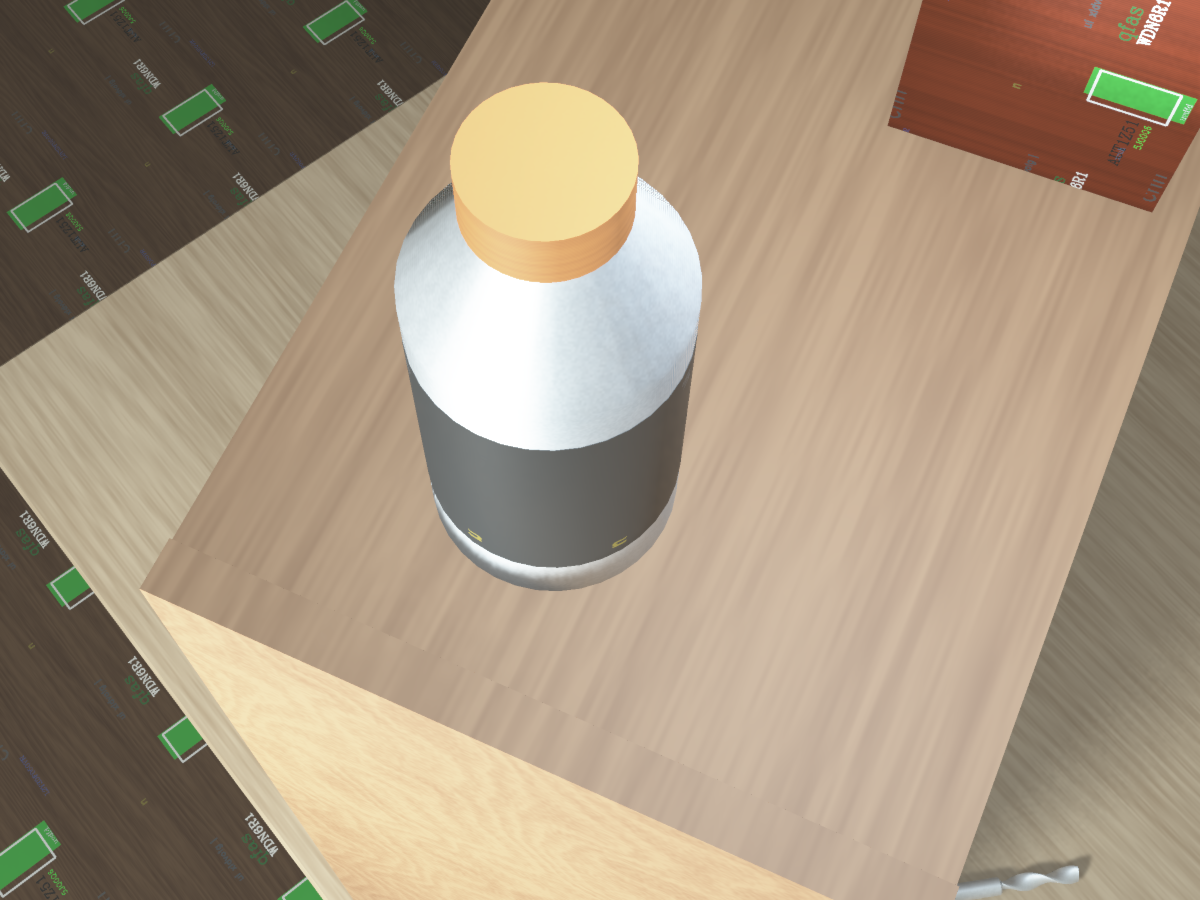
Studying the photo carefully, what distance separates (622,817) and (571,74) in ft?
0.609

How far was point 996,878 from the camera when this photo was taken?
36.63 inches

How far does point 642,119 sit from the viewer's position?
43.0 cm

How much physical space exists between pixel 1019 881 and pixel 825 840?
62.0 cm

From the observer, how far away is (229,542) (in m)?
0.383

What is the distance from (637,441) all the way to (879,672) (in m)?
0.090

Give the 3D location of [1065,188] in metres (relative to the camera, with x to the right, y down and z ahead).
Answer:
(0.114, -0.064, 0.423)

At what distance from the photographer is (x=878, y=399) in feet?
1.310

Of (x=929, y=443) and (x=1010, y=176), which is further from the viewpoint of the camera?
(x=1010, y=176)

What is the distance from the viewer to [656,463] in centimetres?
33.9

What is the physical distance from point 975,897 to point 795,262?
60.7 cm

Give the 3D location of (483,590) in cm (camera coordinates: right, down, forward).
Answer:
(-2.6, 3.1, 37.9)

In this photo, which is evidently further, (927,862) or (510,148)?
(927,862)

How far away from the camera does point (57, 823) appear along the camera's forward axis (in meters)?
1.878

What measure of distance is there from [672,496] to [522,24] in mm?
140

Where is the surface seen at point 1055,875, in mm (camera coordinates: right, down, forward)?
(245, 229, 932)

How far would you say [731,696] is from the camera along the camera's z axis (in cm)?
37.0

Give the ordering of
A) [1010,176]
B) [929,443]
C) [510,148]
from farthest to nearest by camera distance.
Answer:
1. [1010,176]
2. [929,443]
3. [510,148]

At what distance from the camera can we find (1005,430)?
396mm

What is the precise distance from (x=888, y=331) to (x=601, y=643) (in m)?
0.102

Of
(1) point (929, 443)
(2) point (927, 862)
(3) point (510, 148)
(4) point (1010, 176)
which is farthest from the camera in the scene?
(4) point (1010, 176)

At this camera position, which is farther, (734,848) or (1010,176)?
(1010,176)

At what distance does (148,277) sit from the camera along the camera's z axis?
42.74 inches
